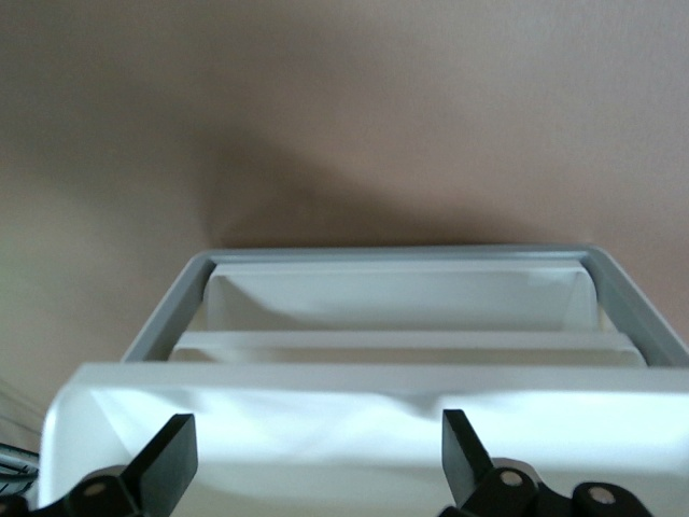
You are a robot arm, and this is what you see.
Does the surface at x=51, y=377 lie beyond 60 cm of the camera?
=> no
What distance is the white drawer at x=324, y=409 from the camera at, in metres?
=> 0.175 m from the camera.
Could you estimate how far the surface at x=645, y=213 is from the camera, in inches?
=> 10.3 in from the camera.
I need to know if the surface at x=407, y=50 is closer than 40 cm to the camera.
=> yes
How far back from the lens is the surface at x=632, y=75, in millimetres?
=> Roughly 218 mm.
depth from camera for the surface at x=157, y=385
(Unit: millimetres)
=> 177 mm.
